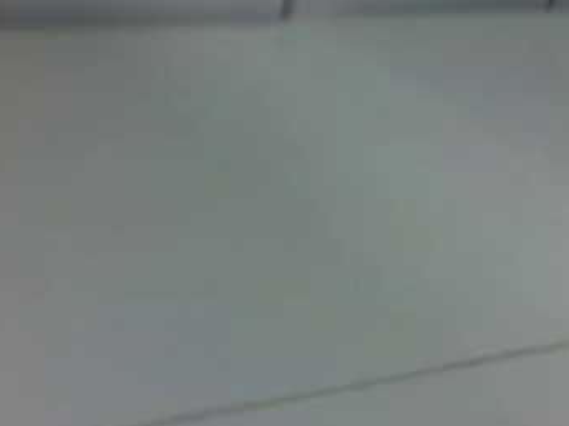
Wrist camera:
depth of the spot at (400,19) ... 112.0 cm
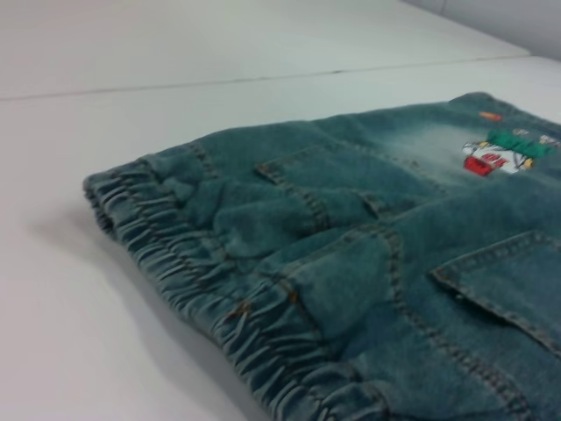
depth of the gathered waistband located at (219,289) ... 27.5 cm
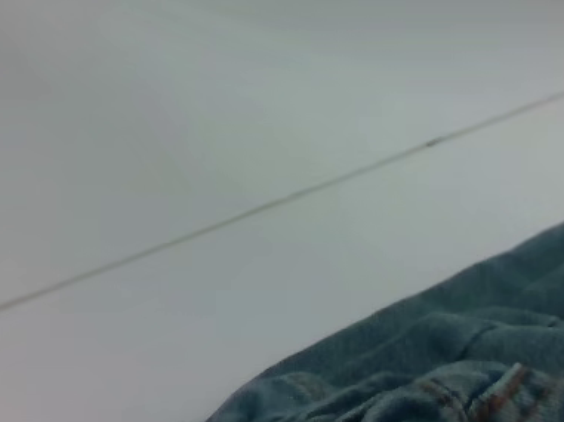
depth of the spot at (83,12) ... 86.1 cm
